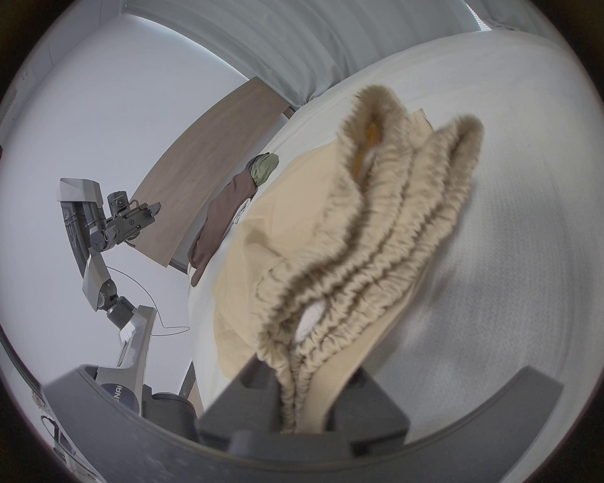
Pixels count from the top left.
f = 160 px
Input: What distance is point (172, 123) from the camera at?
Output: ~73.1 centimetres
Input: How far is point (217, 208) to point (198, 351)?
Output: ~42.3 centimetres
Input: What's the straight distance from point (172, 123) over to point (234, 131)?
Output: ~43.1 centimetres
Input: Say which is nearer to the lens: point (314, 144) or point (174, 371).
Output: point (314, 144)
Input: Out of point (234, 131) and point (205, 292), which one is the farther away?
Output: point (234, 131)
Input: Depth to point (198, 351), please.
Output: ~21.5 centimetres
